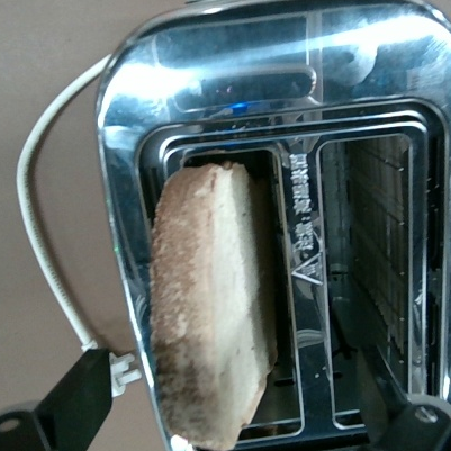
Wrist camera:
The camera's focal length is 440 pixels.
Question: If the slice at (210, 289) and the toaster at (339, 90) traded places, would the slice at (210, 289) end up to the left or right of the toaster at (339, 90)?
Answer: right

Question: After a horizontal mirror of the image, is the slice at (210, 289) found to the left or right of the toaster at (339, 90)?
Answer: right

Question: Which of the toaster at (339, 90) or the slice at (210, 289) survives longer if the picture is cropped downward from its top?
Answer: the slice

